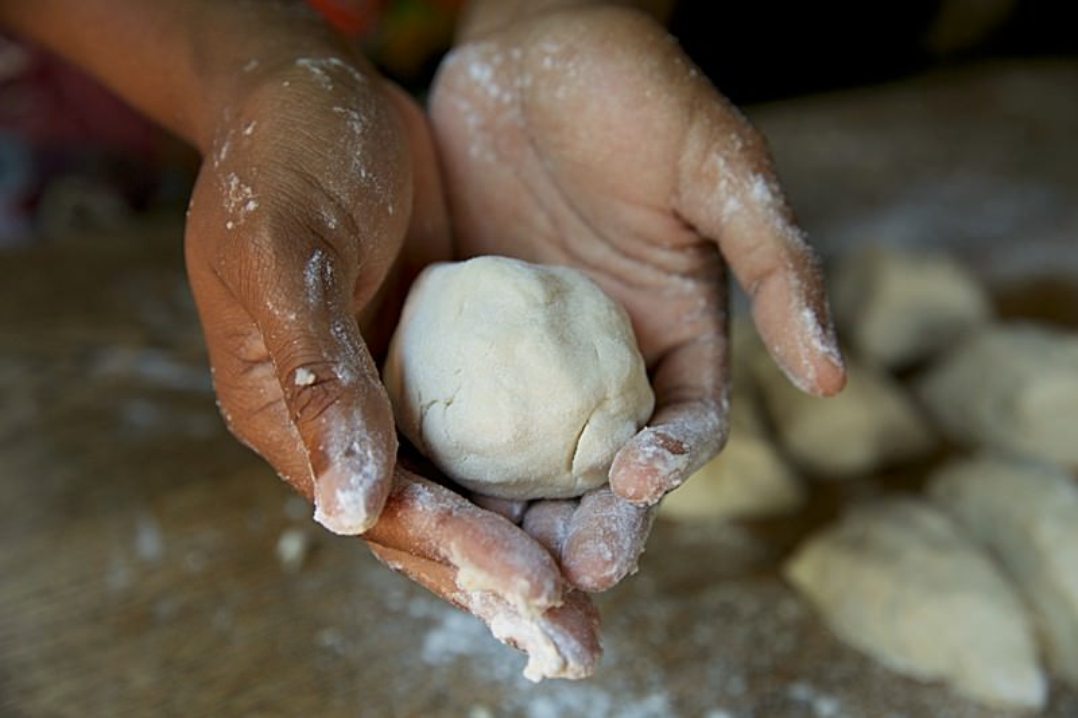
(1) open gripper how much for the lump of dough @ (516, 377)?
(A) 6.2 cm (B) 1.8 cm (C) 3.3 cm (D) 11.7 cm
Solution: A
